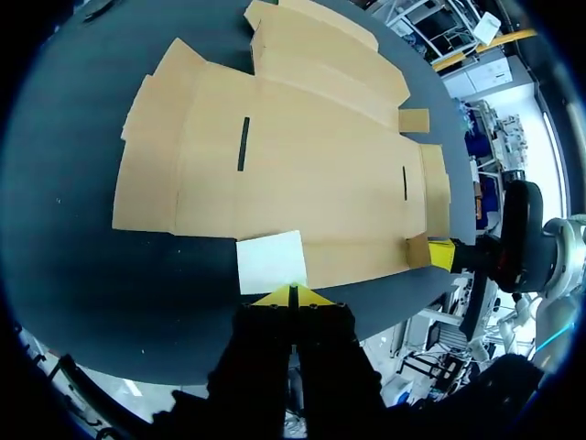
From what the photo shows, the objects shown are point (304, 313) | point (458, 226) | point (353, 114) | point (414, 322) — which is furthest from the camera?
point (414, 322)

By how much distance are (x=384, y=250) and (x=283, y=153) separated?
137mm

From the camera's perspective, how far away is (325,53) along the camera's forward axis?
0.169 meters

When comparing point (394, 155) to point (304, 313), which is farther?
point (394, 155)

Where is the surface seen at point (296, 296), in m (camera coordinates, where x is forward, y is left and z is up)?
(0.100, -0.001, -0.045)

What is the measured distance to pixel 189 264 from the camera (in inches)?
4.40

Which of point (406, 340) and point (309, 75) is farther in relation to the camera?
point (406, 340)

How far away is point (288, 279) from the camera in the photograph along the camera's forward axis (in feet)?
0.398

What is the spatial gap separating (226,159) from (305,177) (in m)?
0.061

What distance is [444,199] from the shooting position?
0.678ft

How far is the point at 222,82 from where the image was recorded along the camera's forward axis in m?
0.122

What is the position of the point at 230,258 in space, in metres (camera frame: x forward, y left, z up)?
(0.124, 0.043, -0.029)

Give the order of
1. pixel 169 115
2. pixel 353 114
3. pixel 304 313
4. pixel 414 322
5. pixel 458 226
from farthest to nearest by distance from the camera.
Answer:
pixel 414 322 > pixel 458 226 > pixel 353 114 > pixel 169 115 > pixel 304 313

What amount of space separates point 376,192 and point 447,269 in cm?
10.7

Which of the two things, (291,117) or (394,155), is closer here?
(291,117)

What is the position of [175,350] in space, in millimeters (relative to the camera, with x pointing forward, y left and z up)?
(98, 90, -103)

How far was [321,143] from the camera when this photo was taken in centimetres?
15.8

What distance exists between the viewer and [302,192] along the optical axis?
0.483 feet

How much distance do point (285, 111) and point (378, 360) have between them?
1.982m

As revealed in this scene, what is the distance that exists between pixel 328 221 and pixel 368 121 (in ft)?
0.415

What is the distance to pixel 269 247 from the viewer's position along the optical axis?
123mm

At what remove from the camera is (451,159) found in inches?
12.21

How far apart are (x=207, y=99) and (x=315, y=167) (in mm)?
103
